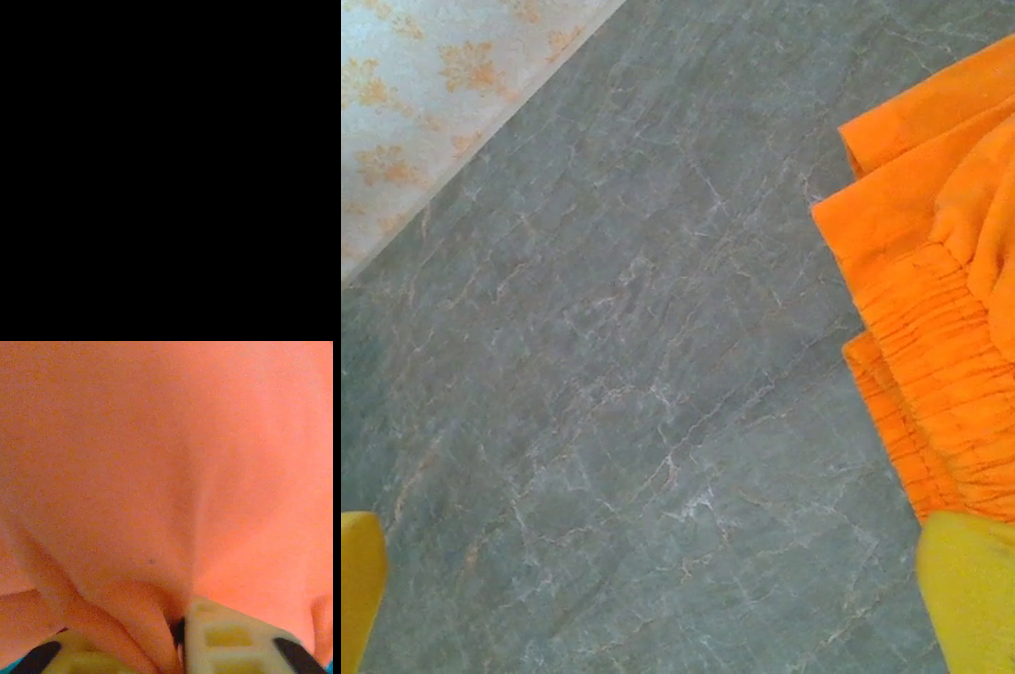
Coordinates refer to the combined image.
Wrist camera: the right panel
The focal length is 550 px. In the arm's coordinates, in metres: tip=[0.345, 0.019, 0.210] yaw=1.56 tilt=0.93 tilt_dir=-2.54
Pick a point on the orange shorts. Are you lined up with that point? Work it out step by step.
Orange shorts: pixel (982, 281)
Where the gripper would land if it went straight down: (915, 501)
Offset right in the image ≈ 0.041 m
Offset up in the image ≈ 0.078 m
Image right, in the arm's axes = (cos(yaw), sin(yaw)) = (cos(1.56), sin(1.56)) = (0.011, 1.000)
Image up, in the arm's axes = (-sin(yaw), cos(yaw)) = (-1.000, 0.011)
Move = offset right * image right + offset up * image up = 0.041 * (0.011, 1.000) + 0.078 * (-1.000, 0.011) = (-0.078, 0.042) m
Target = tip + move = (0.345, 0.019) + (-0.078, 0.042) = (0.267, 0.061) m
Length of the move = sqrt((-0.078)^2 + 0.042^2) = 0.089 m
Lined up (within 0.02 m)? 0.089 >= 0.02, so no
